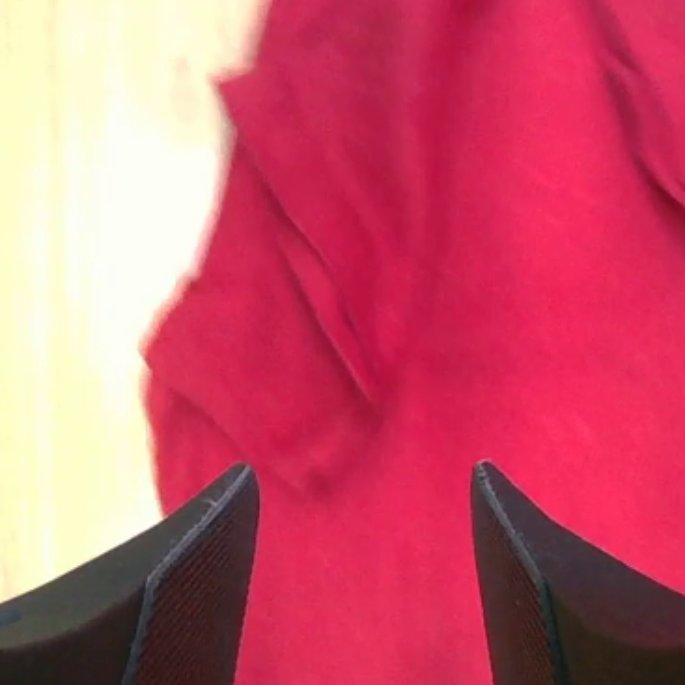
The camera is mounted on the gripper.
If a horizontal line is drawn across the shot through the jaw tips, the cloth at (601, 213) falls above it.
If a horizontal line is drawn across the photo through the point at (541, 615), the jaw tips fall above it.
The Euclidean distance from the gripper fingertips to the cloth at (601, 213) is 180 millimetres.
